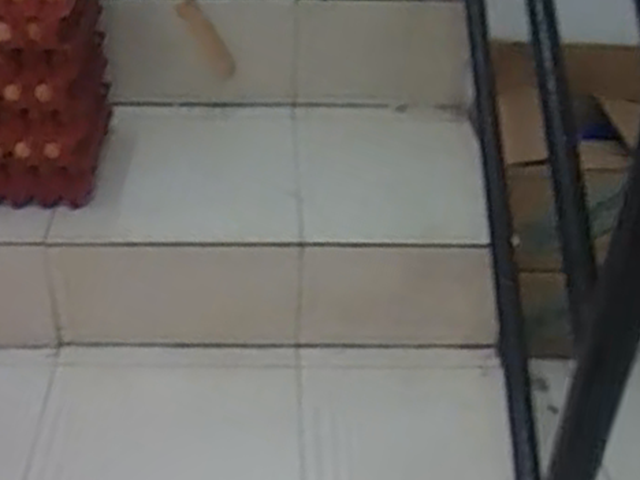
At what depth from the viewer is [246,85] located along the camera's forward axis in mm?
1814

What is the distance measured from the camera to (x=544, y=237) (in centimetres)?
157.6

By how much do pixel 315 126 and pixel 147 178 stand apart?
38.1 centimetres

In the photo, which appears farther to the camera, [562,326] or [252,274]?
[562,326]

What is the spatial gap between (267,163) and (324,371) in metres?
0.37

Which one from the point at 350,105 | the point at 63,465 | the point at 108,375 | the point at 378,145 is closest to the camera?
the point at 63,465

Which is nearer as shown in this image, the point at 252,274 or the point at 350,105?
the point at 252,274

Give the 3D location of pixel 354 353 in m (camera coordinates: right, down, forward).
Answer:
(0.056, 0.185, 1.477)

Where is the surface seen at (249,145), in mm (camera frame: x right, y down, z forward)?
(-129, -173, 1633)

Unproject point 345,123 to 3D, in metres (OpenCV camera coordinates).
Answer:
(0.047, -0.218, 1.671)

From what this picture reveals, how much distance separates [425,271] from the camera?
54.79 inches

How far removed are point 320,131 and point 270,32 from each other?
0.25m

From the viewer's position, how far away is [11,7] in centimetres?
122.3

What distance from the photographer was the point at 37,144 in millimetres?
1331

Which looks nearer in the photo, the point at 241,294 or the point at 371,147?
the point at 241,294

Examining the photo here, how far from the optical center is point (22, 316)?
1.45 metres

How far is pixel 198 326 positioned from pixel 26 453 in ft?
1.06

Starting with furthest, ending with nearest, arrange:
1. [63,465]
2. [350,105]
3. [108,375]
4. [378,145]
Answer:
1. [350,105]
2. [378,145]
3. [108,375]
4. [63,465]

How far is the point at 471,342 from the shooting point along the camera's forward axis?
1.47 metres

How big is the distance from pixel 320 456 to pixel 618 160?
2.328 feet

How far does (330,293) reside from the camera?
143.7cm

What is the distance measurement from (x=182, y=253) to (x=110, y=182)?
174 millimetres

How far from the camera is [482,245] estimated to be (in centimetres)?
135.5
